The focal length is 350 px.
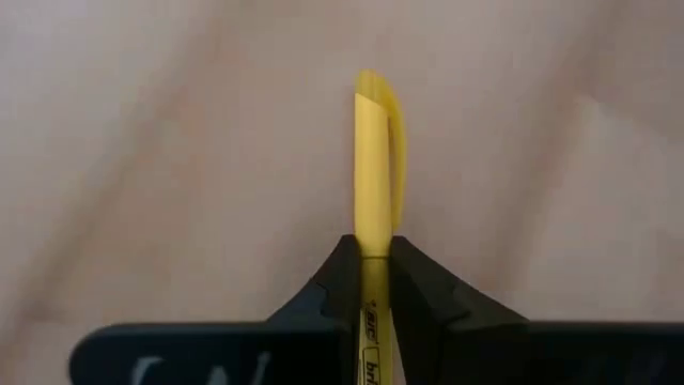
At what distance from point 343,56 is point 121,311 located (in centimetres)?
11.4

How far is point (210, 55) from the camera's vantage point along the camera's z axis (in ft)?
0.407

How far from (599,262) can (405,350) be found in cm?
8.8

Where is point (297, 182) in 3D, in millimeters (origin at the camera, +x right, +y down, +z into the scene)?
(-16, -5, 119)

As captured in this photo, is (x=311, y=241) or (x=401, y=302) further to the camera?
(x=311, y=241)

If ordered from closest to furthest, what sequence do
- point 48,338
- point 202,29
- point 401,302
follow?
point 401,302 < point 48,338 < point 202,29

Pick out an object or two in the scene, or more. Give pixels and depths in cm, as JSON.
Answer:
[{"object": "yellow marker", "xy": [373, 170], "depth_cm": 10.8}]

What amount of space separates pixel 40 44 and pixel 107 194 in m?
0.059

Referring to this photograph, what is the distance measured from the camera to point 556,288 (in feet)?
0.396

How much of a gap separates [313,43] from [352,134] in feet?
0.124

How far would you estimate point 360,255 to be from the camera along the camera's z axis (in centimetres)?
9.5

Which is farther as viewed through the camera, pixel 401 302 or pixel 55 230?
pixel 55 230

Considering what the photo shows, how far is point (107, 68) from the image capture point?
120mm

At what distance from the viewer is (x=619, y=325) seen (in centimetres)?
3.6

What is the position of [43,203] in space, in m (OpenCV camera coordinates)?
(-0.098, 0.003, 0.111)

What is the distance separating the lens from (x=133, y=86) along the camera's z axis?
0.120 metres

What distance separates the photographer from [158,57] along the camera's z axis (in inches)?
4.81

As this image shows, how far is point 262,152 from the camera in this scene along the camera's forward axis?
12.0 centimetres
